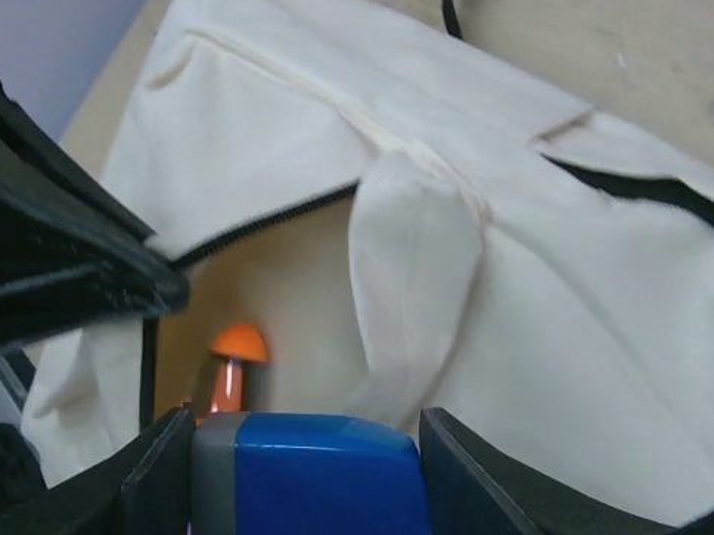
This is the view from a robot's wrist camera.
[request] depth from camera for the small blue block @ 326,512
[a] 7 cm
[b] 13 cm
[c] 3 cm
[d] 28 cm
[reply] b
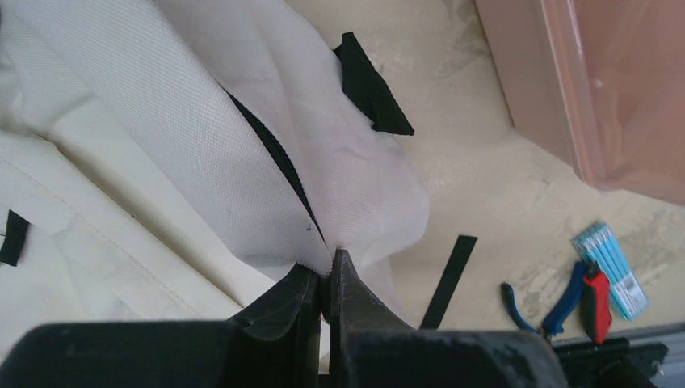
[request] depth from camera for the spot at 84,206
[a] 50 cm
[b] 25 cm
[c] 97 cm
[d] 13 cm
[reply] b
